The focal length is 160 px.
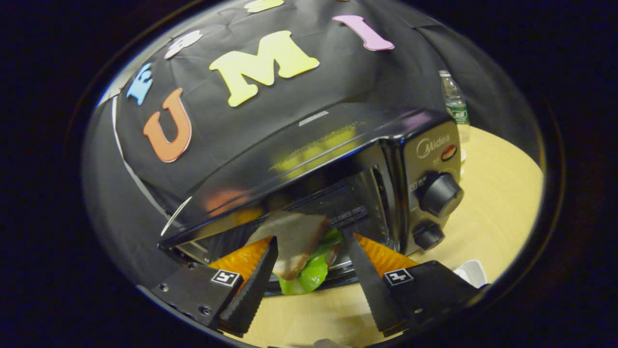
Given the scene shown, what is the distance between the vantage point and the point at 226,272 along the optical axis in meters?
0.07

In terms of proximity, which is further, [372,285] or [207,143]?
[207,143]

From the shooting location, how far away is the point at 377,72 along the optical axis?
370 mm

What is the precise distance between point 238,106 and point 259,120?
0.10m

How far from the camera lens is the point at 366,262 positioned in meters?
0.10

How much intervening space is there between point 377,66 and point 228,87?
0.51 m

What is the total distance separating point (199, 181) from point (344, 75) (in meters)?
0.70

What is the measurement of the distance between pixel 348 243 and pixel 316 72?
0.52 metres

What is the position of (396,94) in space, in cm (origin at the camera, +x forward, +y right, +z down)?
(40.2, 29.5, -32.3)

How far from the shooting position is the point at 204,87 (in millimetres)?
359

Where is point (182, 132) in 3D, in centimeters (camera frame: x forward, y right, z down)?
(41.4, -48.7, -19.2)

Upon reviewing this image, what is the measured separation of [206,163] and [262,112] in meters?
0.30

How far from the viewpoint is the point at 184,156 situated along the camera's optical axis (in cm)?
46.2

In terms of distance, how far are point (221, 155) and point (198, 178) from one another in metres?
0.16

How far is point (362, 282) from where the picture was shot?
0.299 ft

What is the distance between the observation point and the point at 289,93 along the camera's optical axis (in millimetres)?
426

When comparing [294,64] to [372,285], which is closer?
[372,285]

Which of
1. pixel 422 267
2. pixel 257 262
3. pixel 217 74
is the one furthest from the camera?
pixel 217 74

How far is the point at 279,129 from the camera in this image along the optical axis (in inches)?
18.86

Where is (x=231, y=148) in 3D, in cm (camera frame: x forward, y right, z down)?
(48.7, -27.6, -11.3)

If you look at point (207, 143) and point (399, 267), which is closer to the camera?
point (399, 267)

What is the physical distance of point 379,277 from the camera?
7.2cm

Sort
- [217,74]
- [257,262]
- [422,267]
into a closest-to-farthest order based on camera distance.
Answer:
[422,267]
[257,262]
[217,74]
